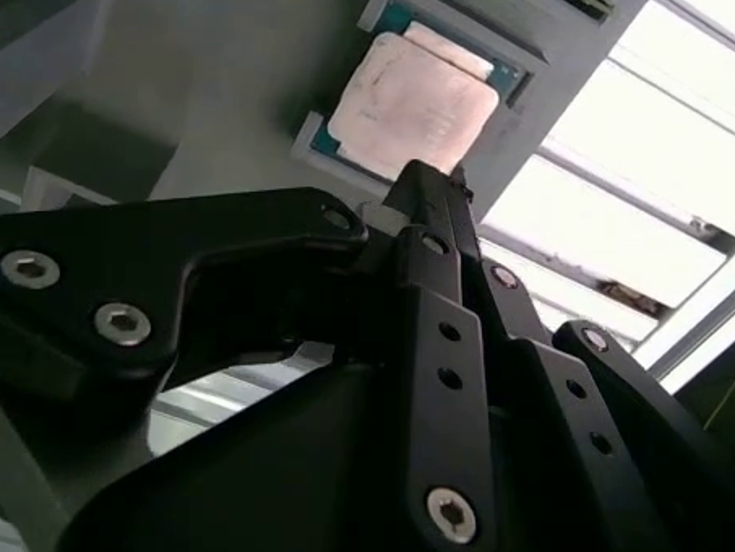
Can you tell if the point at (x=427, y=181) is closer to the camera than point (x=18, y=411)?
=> no
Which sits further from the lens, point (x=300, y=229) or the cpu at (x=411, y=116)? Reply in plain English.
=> Comparing point (x=300, y=229) and the cpu at (x=411, y=116), the more distant object is the cpu at (x=411, y=116).
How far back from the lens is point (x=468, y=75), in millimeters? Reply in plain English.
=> In camera coordinates, point (x=468, y=75) has a depth of 187 millimeters.
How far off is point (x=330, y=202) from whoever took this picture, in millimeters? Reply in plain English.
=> From the viewpoint of this photo, point (x=330, y=202) is 120 millimeters away.
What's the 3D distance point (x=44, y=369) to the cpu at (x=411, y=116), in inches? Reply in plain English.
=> Between point (x=44, y=369) and the cpu at (x=411, y=116), the distance is 5.8 inches.
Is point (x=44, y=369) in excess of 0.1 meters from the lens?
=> no
